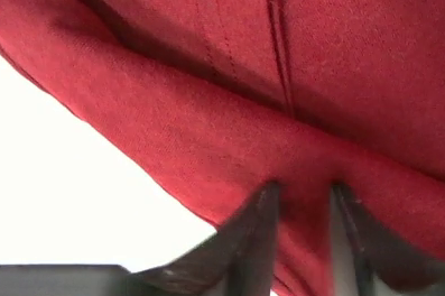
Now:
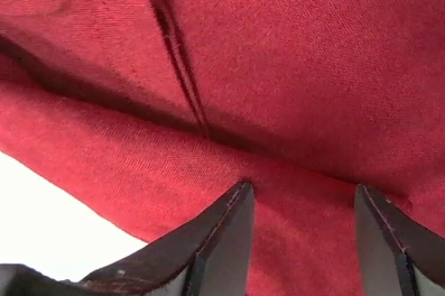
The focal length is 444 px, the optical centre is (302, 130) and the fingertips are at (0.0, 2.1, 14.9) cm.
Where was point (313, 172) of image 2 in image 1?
[402, 166]
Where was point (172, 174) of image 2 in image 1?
[257, 153]
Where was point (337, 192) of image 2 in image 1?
[426, 188]
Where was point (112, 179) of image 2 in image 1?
[192, 153]
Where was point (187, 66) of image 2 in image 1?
[285, 38]
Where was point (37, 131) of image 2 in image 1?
[122, 95]
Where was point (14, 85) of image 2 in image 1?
[103, 44]
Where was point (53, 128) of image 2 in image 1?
[140, 93]
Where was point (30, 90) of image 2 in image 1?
[120, 50]
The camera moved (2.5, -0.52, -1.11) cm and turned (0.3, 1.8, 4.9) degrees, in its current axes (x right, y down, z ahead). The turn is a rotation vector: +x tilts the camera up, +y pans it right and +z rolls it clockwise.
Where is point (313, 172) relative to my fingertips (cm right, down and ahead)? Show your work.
Same point in image 1: (402, 166)
Lens distortion: small
Without the rotation = (402, 166) rotated by (-0.3, -1.8, -4.9) degrees = (390, 160)
Shift in x = 390 - 313 = 77 px
Pixels from centre = 390 - 302 = 88 px
Depth = (focal length * move right - pixels from centre * move ahead) / shift = (444 * 2.5 - 88 * (-1.11)) / 77 = (1110 - (-97.68)) / 77 = 1207.68 / 77 = 15.7 cm
Right of the camera = (x - centre x) * depth / focal length = (313 - 302) * 15.7 / 444 = 0.4 cm
Down from the camera = (y - centre y) * depth / focal length = (172 - 130) * 15.7 / 444 = 1.5 cm
From the fingertips = (right, down, depth) - fingertips = (0.4, 1.5, 15.7) - (0.0, 2.1, 14.9) = (0.4, -0.6, 0.8) cm
Would the fingertips close on that exact spot? maybe
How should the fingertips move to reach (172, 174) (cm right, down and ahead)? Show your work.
Same point in image 1: (257, 153)
Lens distortion: small
Without the rotation = (257, 153) rotated by (-0.3, -1.8, -4.9) degrees = (245, 160)
Shift in x = 245 - 172 = 73 px
Pixels from centre = 245 - 302 = -57 px
Depth = (focal length * move right - pixels from centre * move ahead) / shift = (444 * 2.5 - (-57) * (-1.11)) / 73 = (1110 - 63.27) / 73 = 1046.73 / 73 = 14.3 cm
Right of the camera = (x - centre x) * depth / focal length = (172 - 302) * 14.3 / 444 = -4.2 cm
Down from the camera = (y - centre y) * depth / focal length = (174 - 130) * 14.3 / 444 = 1.4 cm
From the fingertips = (right, down, depth) - fingertips = (-4.2, 1.4, 14.3) - (0.0, 2.1, 14.9) = (-4.2, -0.7, -0.6) cm
Would the fingertips close on that exact spot? maybe
